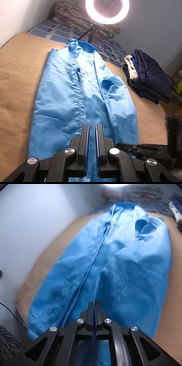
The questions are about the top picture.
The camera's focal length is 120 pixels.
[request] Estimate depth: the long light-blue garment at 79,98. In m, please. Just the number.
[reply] 0.377
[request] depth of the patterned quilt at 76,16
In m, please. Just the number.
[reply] 1.008
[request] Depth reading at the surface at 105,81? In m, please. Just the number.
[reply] 0.509
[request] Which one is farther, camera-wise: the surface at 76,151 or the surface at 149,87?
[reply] surface at 149,87
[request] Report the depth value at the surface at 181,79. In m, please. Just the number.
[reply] 1.900
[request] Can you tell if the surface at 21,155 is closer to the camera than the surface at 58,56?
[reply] yes
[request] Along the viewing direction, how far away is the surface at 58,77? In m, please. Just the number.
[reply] 0.404
